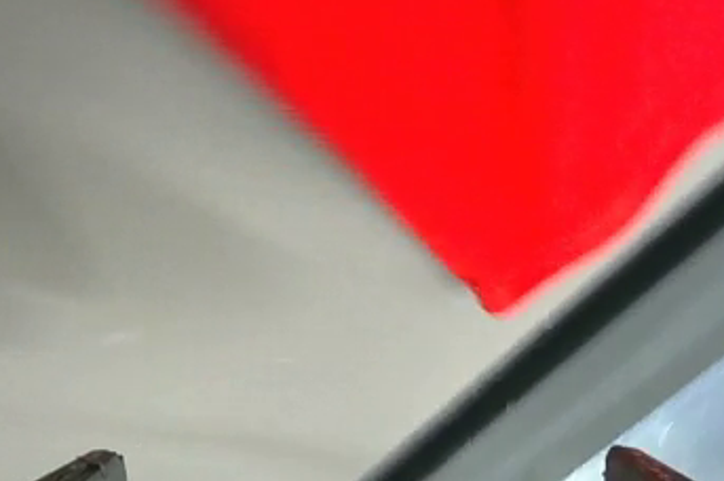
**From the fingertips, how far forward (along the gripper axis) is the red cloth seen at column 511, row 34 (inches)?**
2.4

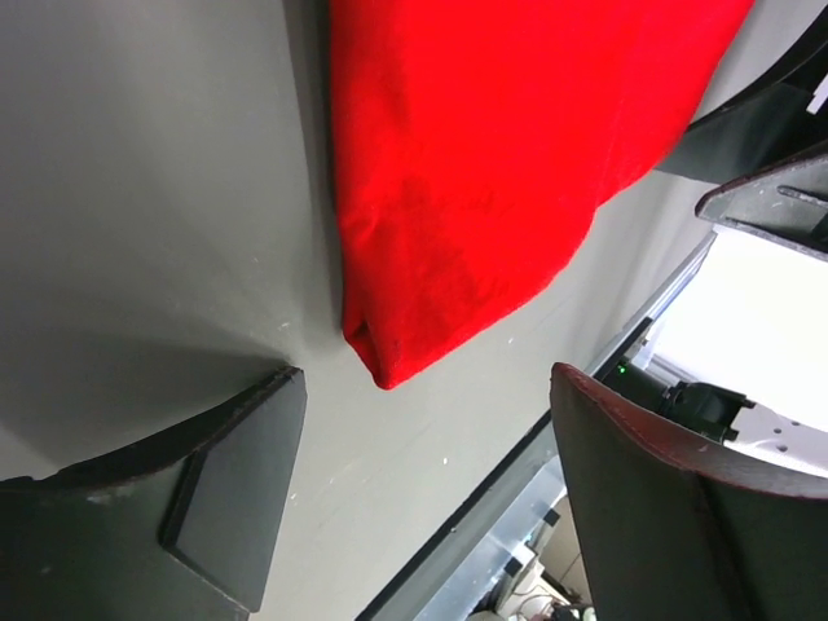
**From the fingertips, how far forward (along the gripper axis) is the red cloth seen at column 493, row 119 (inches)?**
1.8

